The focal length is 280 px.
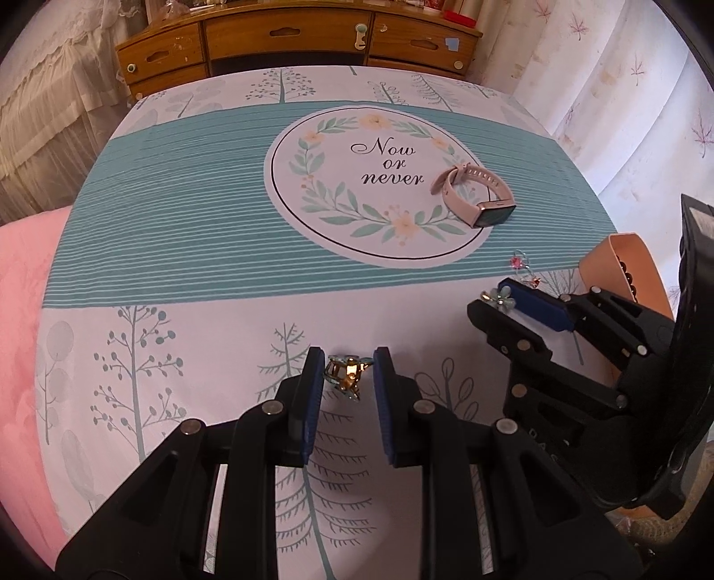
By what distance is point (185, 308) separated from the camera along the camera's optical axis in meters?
0.146

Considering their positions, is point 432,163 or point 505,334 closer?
point 505,334

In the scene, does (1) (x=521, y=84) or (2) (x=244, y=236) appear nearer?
(2) (x=244, y=236)

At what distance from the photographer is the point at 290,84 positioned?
0.277 m

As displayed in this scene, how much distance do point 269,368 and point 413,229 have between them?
13.1 cm

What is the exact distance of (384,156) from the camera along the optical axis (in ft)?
0.726

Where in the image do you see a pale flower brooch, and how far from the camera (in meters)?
(502, 301), 0.164 meters

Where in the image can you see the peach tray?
(612, 258)

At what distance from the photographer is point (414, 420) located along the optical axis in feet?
0.243

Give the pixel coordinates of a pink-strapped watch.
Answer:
(478,196)

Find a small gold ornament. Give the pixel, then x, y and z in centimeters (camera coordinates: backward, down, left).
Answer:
(347, 379), at (-11.3, 4.2, 0.1)

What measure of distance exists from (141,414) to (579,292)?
1.140ft

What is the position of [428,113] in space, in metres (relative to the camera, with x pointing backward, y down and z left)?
(-0.272, -0.199, -0.094)

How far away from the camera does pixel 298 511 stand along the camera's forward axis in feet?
0.339

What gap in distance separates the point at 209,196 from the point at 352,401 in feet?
0.580

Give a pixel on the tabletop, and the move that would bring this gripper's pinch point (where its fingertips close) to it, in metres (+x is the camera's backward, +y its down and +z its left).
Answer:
[187,250], offset (-0.032, -0.056, 0.110)

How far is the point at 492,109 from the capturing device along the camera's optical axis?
31.7 cm

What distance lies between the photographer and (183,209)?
0.178 metres

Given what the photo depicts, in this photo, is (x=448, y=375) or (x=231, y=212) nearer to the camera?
(x=448, y=375)

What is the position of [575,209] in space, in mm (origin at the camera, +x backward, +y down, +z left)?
(-238, -87, -274)

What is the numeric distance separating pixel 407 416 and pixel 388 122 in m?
0.272

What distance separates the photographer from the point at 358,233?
18.1cm

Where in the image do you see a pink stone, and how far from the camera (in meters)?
(518, 261), 0.187 meters
